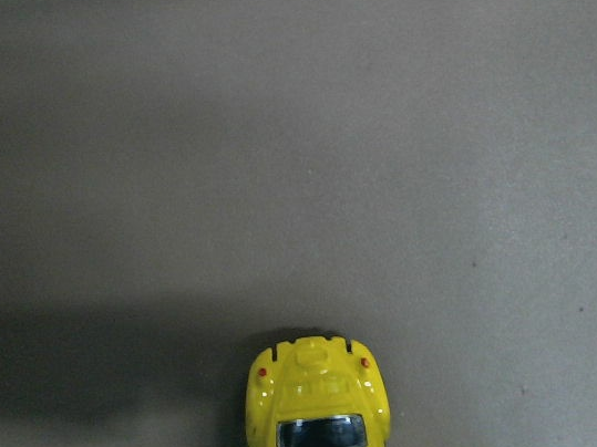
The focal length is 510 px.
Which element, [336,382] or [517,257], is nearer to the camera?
[336,382]

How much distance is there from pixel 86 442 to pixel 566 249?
0.601 feet

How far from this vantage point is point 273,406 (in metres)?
0.16

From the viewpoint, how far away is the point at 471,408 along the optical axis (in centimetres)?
18.7

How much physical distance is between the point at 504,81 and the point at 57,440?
19.9cm

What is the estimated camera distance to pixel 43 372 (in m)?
0.18

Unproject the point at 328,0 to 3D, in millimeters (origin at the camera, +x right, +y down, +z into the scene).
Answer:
(10, -71, 163)

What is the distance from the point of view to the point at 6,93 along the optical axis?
0.16 metres

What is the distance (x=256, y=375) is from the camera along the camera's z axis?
166 millimetres

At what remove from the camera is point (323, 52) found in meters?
0.17

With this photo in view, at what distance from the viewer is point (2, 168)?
167mm

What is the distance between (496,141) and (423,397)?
95 millimetres

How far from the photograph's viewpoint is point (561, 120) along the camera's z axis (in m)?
0.17

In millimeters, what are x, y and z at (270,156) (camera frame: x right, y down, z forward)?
(-9, -22, 170)

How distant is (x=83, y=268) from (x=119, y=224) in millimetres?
20

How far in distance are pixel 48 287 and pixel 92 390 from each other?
40 millimetres

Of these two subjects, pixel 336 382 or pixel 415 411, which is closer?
pixel 336 382

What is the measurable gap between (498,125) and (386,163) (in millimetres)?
40

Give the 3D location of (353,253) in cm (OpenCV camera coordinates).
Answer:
(1.9, 1.0, 17.6)

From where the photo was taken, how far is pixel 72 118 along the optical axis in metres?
0.17
